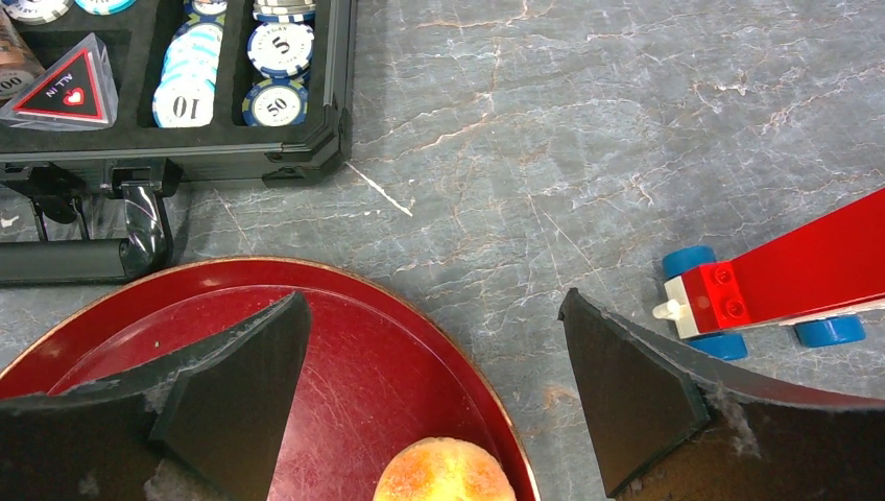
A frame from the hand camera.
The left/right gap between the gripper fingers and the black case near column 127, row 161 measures 17 centimetres left.
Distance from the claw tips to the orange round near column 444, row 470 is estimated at 9 centimetres.
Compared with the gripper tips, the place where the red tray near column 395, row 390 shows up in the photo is lower.
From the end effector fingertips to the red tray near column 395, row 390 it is 11 centimetres.
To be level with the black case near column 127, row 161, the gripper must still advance 11 centimetres.
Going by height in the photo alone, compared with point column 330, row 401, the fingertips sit higher.
